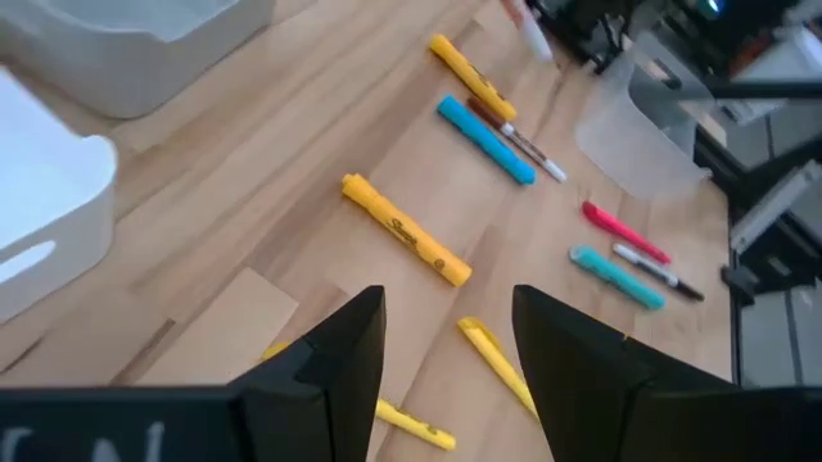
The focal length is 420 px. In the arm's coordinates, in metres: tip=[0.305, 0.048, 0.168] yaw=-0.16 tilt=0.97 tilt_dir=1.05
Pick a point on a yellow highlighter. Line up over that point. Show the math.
Yellow highlighter: at (475, 329)
Spot straight below the gripper: (295, 402)
Offset right in the picture ≈ 0.123 m
Offset up in the picture ≈ 0.057 m
Picture right, in the arm's axes = (cos(yaw), sin(yaw)) = (cos(-0.16), sin(-0.16)) = (0.987, -0.159)
Picture up, in the arm's axes = (-sin(yaw), cos(yaw)) = (0.159, 0.987)
Move = offset right × picture right + offset up × picture up = 0.123 × (0.987, -0.159) + 0.057 × (0.159, 0.987) = (0.130, 0.037) m
New position = tip + move = (0.305, 0.048) + (0.130, 0.037) = (0.435, 0.085) m
Distance to move = √(0.130² + 0.037²) = 0.135 m
Lined up already (within 0.02 m)? 0.135 ≥ 0.02, so no
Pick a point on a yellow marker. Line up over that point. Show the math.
Yellow marker: at (357, 188)
Spot straight below the gripper: (295, 402)
Offset right in the picture ≈ 0.020 m
Offset up in the picture ≈ 0.149 m
Picture right, in the arm's axes = (cos(yaw), sin(yaw)) = (cos(-0.16), sin(-0.16)) = (0.987, -0.159)
Picture up, in the arm's axes = (-sin(yaw), cos(yaw)) = (0.159, 0.987)
Move = offset right × picture right + offset up × picture up = 0.020 × (0.987, -0.159) + 0.149 × (0.159, 0.987) = (0.043, 0.144) m
New position = tip + move = (0.305, 0.048) + (0.043, 0.144) = (0.348, 0.192) m
Distance to move = √(0.043² + 0.144²) = 0.150 m
Lined up already (within 0.02 m)? 0.150 ≥ 0.02, so no
